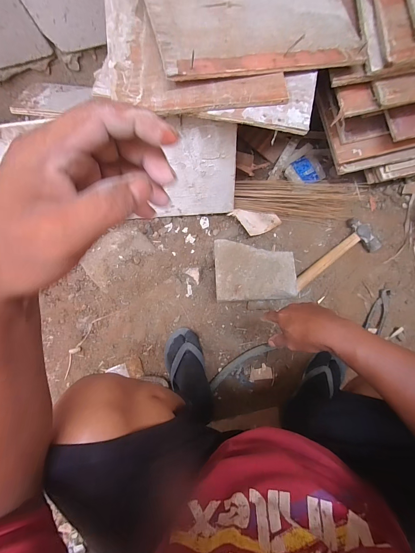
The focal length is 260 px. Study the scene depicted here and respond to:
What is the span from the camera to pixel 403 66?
523 millimetres

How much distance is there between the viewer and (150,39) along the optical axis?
0.510m

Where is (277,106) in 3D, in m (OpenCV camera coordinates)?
(0.136, -0.329, 0.497)

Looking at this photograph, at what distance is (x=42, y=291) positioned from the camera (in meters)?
0.774

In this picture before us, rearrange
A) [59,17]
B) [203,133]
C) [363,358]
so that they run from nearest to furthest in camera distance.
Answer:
[363,358] < [203,133] < [59,17]

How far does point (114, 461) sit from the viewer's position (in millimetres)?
632

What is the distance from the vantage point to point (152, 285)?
0.764 m

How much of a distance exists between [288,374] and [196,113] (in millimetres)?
700

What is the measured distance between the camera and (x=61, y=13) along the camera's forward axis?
630mm

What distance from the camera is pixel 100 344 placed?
75.6 cm

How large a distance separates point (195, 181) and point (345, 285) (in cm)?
53.3

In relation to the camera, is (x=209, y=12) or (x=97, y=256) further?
(x=97, y=256)

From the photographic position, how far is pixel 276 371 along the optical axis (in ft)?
2.478

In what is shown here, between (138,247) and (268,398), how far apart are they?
58.8cm

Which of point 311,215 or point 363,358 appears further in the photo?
point 311,215

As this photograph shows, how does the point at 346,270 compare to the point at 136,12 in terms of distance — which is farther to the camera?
the point at 346,270

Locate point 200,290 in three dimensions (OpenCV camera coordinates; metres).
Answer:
(-0.021, 0.040, 0.765)

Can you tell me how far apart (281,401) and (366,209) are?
0.636 metres

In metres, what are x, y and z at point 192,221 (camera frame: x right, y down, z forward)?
(-0.046, -0.174, 0.815)

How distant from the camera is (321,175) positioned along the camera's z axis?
0.827 meters

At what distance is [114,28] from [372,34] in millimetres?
528

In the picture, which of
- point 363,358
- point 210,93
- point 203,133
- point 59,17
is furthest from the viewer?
point 59,17

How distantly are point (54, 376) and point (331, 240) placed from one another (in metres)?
0.912
